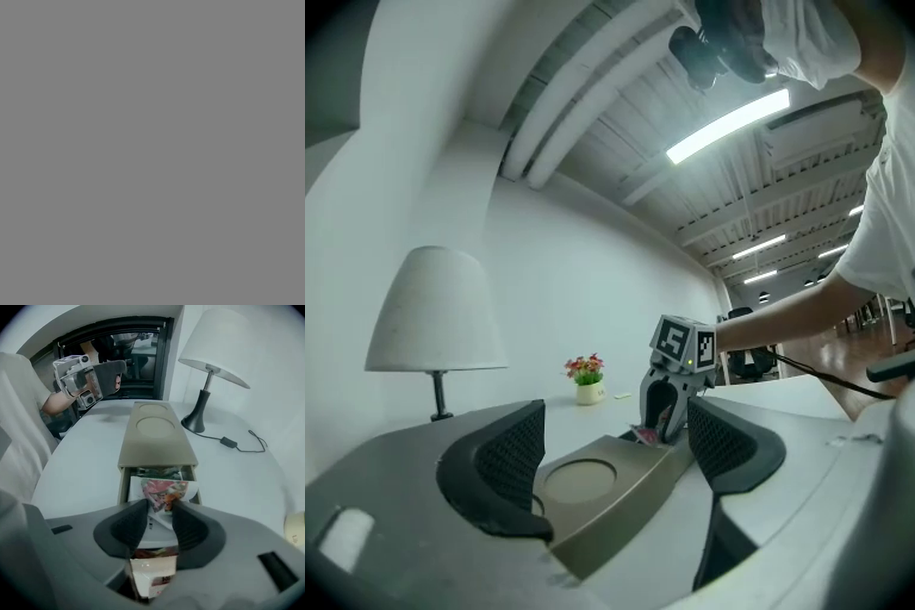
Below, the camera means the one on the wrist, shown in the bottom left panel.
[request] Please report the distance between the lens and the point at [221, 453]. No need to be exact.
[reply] 23 centimeters
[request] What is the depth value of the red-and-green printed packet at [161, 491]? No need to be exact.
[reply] 12 centimeters
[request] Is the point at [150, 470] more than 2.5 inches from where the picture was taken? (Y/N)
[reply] Y
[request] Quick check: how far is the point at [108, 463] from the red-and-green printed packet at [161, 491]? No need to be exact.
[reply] 14 centimeters
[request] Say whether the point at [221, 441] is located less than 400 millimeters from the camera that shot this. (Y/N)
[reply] Y
